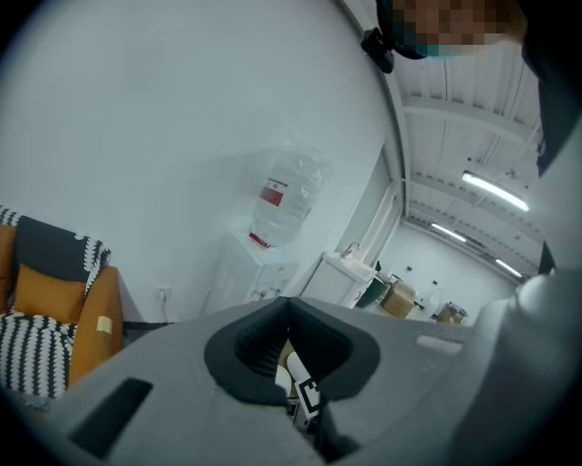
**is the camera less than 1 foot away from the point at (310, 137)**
no

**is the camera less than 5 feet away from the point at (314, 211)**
yes

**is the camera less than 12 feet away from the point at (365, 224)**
yes

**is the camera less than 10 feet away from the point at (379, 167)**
yes

